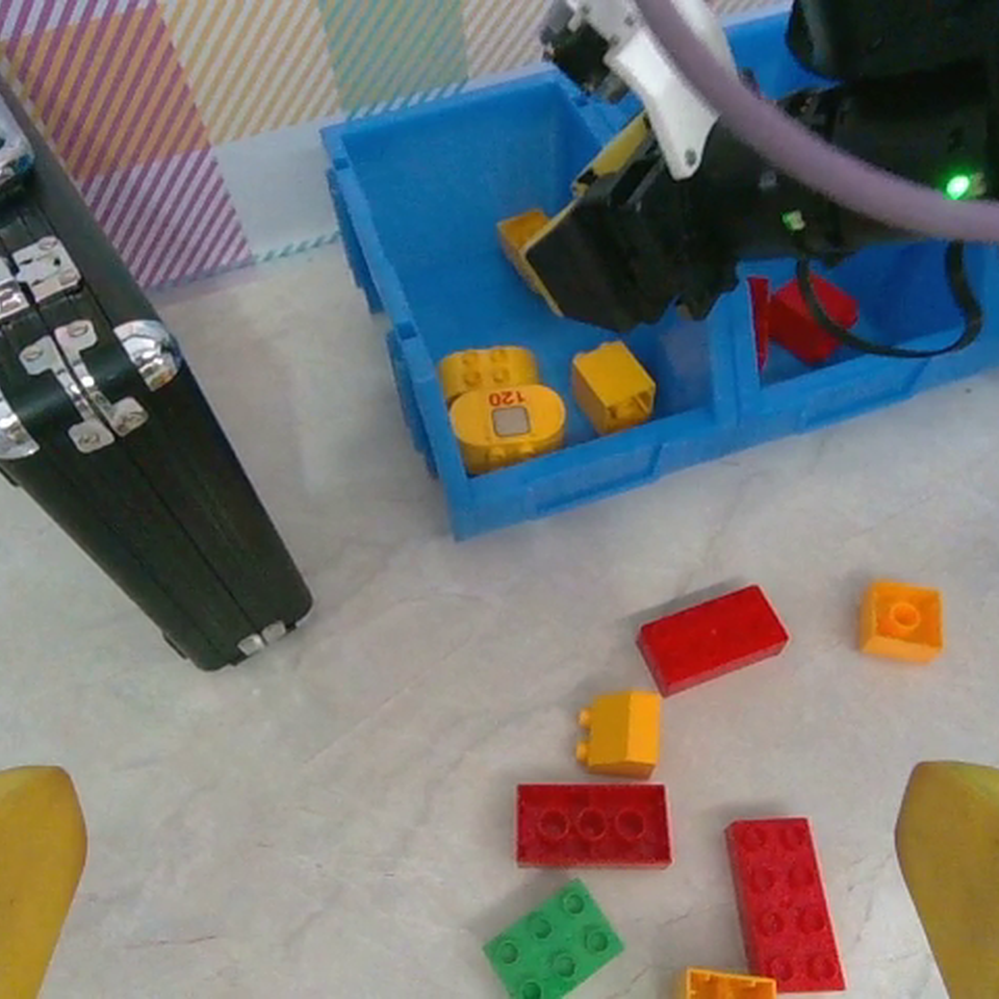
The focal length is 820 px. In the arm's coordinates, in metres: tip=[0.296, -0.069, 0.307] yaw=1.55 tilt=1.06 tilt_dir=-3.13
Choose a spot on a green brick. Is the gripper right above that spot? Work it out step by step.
Green brick: at (560, 941)
Where the gripper would land: (525, 992)
Offset right in the image ~ 0.016 m
Offset up in the image ~ 0.016 m
Image right, in the arm's axes = (cos(yaw), sin(yaw)) = (cos(1.55), sin(1.55)) = (0.021, 1.000)
Image up, in the arm's axes = (-sin(yaw), cos(yaw)) = (-1.000, 0.021)
Move = offset right * image right + offset up * image up = 0.016 * (0.021, 1.000) + 0.016 * (-1.000, 0.021) = (-0.016, 0.016) m
Goal = tip + move = (0.296, -0.069) + (-0.016, 0.016) = (0.280, -0.053) m
Distance to move = sqrt((-0.016)**2 + 0.016**2) = 0.023 m
Lined up (within 0.02 m)? 0.023 >= 0.02, so no
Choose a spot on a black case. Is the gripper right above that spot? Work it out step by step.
Black case: at (80, 396)
Where the gripper would land: (525, 992)
Offset right in the image ~ -0.122 m
Offset up in the image ~ 0.138 m
Image right, in the arm's axes = (cos(yaw), sin(yaw)) = (cos(1.55), sin(1.55)) = (0.021, 1.000)
Image up, in the arm's axes = (-sin(yaw), cos(yaw)) = (-1.000, 0.021)
Move = offset right * image right + offset up * image up = -0.122 * (0.021, 1.000) + 0.138 * (-1.000, 0.021) = (-0.141, -0.119) m
Goal = tip + move = (0.296, -0.069) + (-0.141, -0.119) = (0.155, -0.188) m
Distance to move = sqrt((-0.141)**2 + (-0.119)**2) = 0.185 m
Lined up (within 0.02 m)? 0.185 >= 0.02, so no
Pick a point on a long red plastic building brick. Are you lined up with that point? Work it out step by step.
Long red plastic building brick: at (773, 854)
Where the gripper would land: (525, 992)
Offset right in the image ~ 0.105 m
Offset up in the image ~ 0.047 m
Image right, in the arm's axes = (cos(yaw), sin(yaw)) = (cos(1.55), sin(1.55)) = (0.021, 1.000)
Image up, in the arm's axes = (-sin(yaw), cos(yaw)) = (-1.000, 0.021)
Move = offset right * image right + offset up * image up = 0.105 * (0.021, 1.000) + 0.047 * (-1.000, 0.021) = (-0.045, 0.106) m
Goal = tip + move = (0.296, -0.069) + (-0.045, 0.106) = (0.251, 0.037) m
Distance to move = sqrt((-0.045)**2 + 0.106**2) = 0.115 m
Lined up (within 0.02 m)? 0.115 >= 0.02, so no
